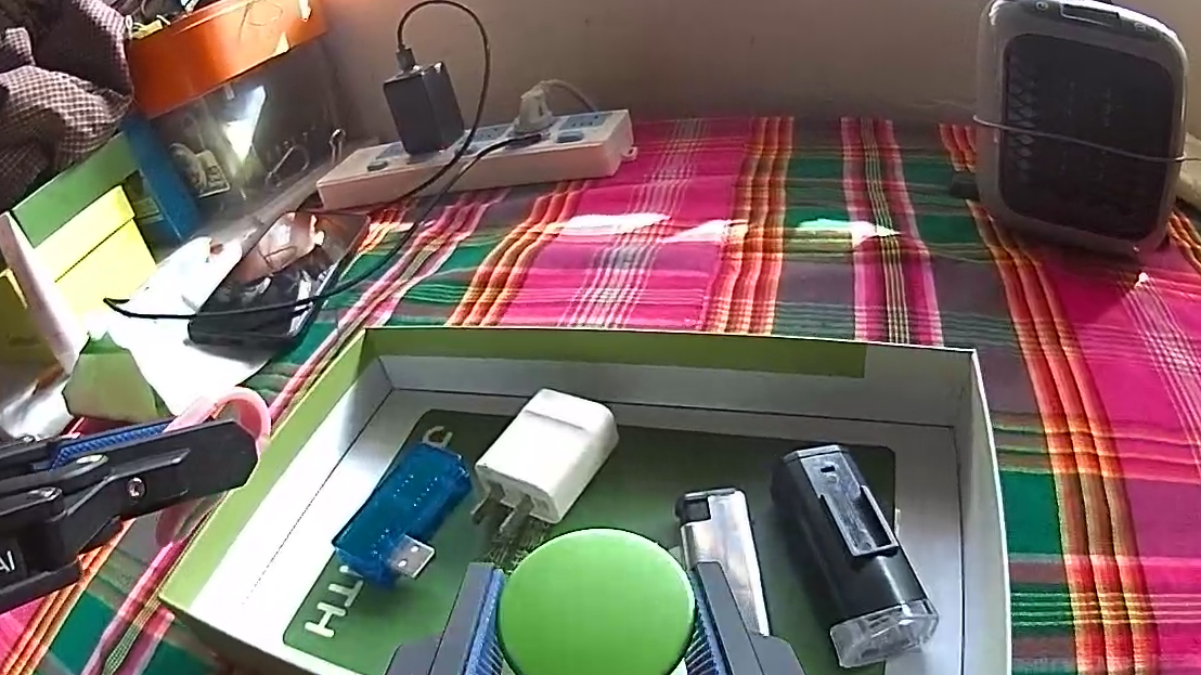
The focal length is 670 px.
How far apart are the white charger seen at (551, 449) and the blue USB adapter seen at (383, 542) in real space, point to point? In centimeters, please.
6.5cm.
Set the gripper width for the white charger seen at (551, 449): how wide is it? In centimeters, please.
4.7cm.
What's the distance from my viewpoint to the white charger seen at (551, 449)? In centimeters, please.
22.1cm.
